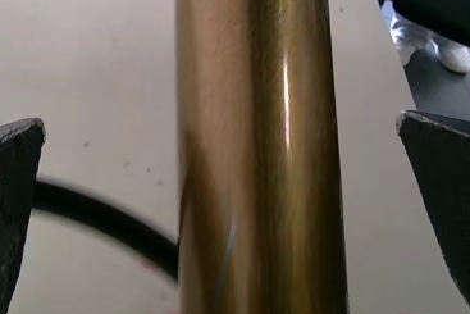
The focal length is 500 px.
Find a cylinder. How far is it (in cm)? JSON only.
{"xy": [258, 95], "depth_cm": 8.2}
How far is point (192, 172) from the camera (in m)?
0.086
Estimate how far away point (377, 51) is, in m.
0.339
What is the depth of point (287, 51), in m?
0.084
